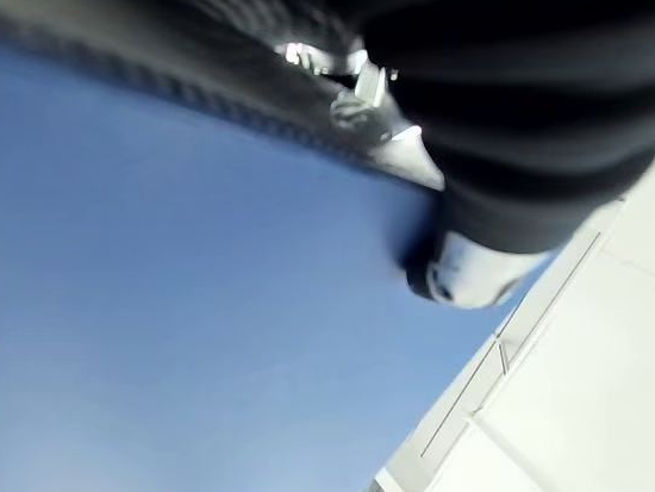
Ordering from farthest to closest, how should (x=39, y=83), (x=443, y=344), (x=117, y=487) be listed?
(x=443, y=344) > (x=117, y=487) > (x=39, y=83)

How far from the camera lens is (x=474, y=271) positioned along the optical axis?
0.250 ft

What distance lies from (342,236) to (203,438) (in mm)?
62

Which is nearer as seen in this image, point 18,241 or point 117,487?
point 18,241

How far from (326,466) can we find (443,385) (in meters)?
0.053

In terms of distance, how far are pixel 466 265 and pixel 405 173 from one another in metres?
0.023

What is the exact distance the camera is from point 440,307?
10.8 cm

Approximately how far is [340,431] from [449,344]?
4.7 centimetres

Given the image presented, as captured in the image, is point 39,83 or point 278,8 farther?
point 278,8

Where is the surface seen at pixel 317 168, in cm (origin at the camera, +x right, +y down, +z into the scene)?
(-0.2, -1.3, 6.0)

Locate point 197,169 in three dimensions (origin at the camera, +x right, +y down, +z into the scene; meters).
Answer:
(-0.019, -0.011, 0.052)

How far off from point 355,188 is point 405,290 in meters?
0.038

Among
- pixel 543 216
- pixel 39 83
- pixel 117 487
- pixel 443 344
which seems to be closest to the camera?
pixel 39 83

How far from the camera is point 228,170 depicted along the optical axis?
0.177 feet

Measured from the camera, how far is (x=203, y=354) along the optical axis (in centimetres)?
7.3

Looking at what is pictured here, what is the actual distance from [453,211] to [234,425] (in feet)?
0.245

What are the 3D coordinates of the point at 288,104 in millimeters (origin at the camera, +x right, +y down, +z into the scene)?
(-7, -24, 62)

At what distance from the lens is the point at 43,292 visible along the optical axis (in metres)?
0.053

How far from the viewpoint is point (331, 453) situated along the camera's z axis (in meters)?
0.127

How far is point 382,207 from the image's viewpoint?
0.239 ft

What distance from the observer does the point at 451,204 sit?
0.070 m

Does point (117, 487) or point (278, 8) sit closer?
point (278, 8)

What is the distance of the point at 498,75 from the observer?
0.048 meters
